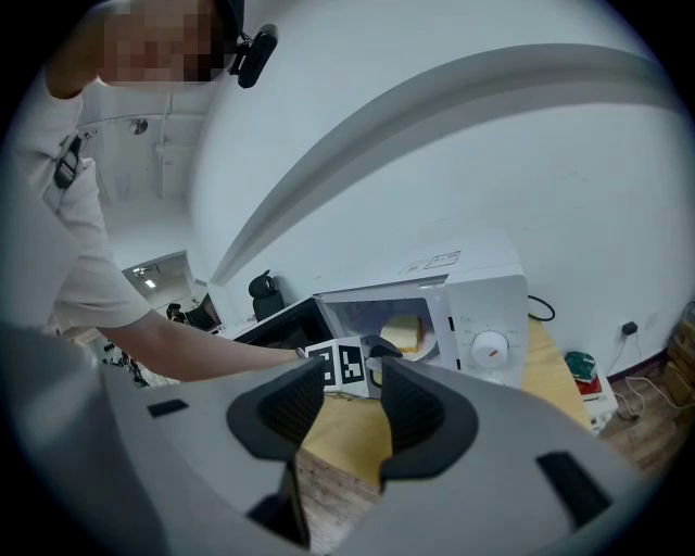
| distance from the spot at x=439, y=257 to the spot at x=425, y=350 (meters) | 0.215 |
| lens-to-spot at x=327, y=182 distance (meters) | 0.724 |
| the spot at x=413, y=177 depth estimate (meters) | 0.532 |
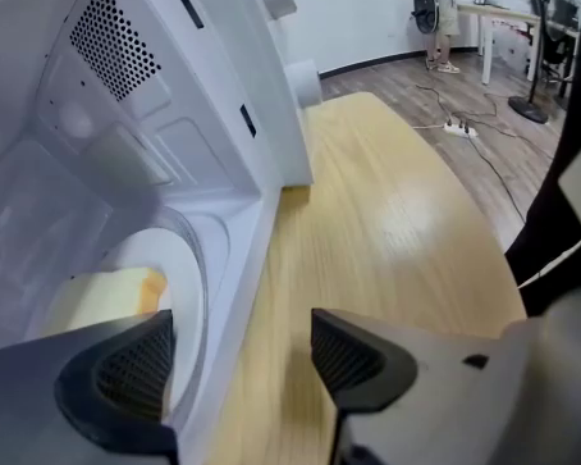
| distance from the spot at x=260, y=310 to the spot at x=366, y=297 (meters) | 0.084 |
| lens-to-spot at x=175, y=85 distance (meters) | 0.072 |
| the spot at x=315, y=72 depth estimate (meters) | 0.124 |
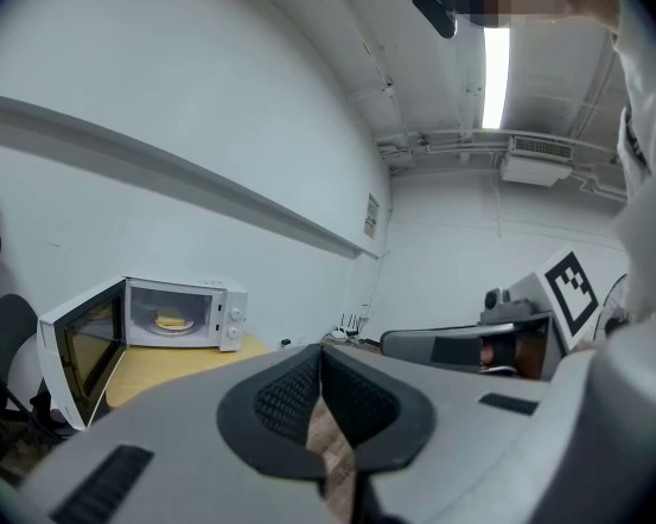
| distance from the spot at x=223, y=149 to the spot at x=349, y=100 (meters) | 1.773 |
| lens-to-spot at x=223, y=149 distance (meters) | 0.742 |
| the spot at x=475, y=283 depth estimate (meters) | 2.156 |
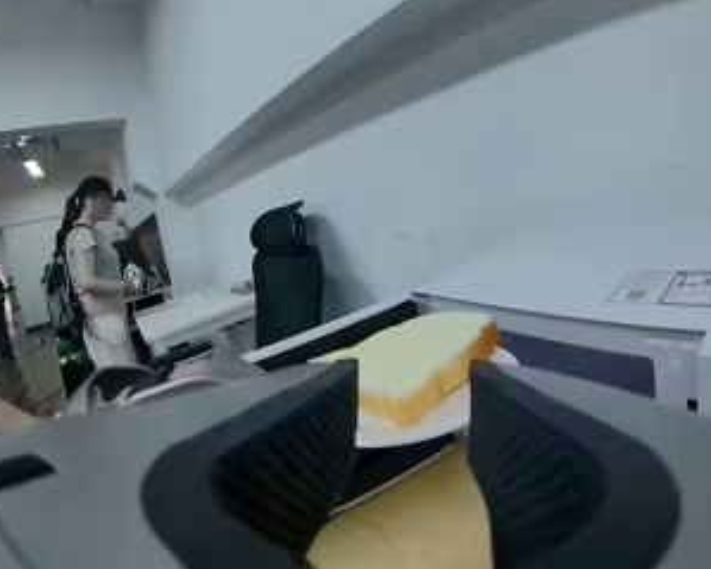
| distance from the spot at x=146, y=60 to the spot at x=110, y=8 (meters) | 0.639 |
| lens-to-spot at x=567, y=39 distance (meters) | 0.483 |
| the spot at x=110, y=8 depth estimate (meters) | 2.208 |
